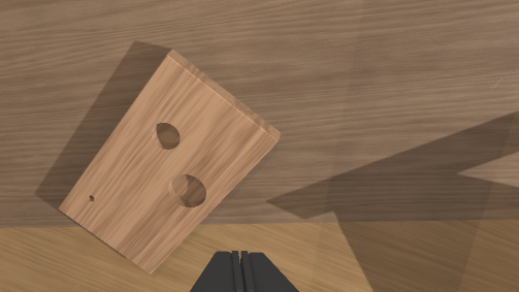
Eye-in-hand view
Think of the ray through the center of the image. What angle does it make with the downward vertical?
Roughly 29°.
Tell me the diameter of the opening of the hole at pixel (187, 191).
Roughly 1 in.
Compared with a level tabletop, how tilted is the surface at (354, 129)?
Roughly 0°.
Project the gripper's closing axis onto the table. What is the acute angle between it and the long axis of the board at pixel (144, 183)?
Roughly 57°.
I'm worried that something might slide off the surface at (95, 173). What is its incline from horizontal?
Roughly 0°.
